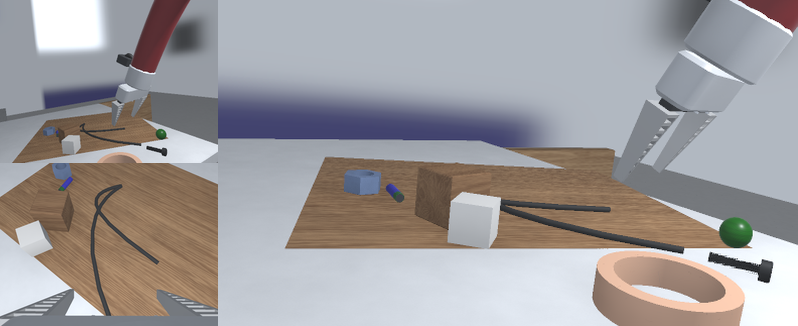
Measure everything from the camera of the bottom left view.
In this image, the depth of the battery @ x=66, y=184 is roughly 321 mm.
The camera sees the block @ x=53, y=209 at a depth of 234 mm.
Checking the point at x=157, y=188 against the point at x=158, y=261, the farther from the camera turns out to be the point at x=157, y=188.
In the depth comparison of the point at x=165, y=201 and the point at x=41, y=296, the closer one is the point at x=41, y=296.
The distance between the camera and the point at x=28, y=242 comes out to 224 mm.
Looking at the nut @ x=61, y=172 and the cube @ x=33, y=238, what sits nearer the lens is the cube.
